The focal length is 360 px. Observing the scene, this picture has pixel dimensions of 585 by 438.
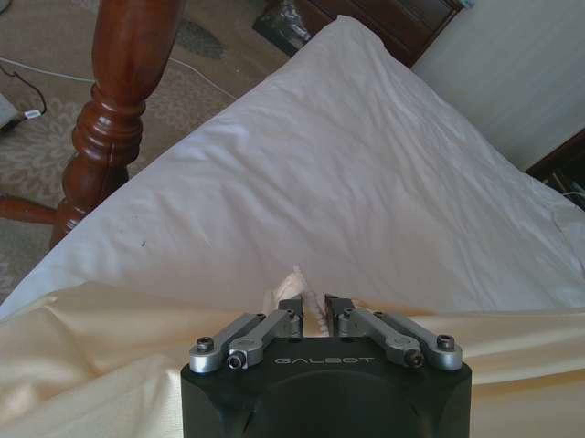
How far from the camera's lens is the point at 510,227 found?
933 mm

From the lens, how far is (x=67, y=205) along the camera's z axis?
667 millimetres

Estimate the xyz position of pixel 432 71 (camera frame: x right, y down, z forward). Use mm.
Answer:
(1211, -1336, 3147)

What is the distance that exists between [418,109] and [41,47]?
1334 millimetres

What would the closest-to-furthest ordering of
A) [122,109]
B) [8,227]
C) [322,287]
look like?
1. [322,287]
2. [122,109]
3. [8,227]

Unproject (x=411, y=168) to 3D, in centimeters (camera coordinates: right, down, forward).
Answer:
(25.5, -12.0, 78.4)

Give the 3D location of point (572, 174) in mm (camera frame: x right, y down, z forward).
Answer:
(2397, -421, 3087)

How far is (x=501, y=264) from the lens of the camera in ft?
2.44

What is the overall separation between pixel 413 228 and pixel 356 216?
0.432ft

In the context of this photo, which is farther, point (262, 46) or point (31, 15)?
point (262, 46)

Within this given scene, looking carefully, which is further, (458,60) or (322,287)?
(458,60)

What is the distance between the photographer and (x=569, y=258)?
3.510ft

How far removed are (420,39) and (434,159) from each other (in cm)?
213.0

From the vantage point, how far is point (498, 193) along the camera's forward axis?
1.07 m

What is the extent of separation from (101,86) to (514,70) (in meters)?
3.43

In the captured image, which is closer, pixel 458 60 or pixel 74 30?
pixel 74 30

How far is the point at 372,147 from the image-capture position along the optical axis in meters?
0.72

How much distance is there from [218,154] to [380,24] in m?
2.65

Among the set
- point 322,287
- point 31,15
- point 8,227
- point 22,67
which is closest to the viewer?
point 322,287

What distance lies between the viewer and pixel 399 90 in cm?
114.3

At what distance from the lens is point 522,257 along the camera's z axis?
833 millimetres

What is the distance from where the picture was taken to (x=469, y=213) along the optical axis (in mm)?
819

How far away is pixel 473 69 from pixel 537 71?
1.593 ft
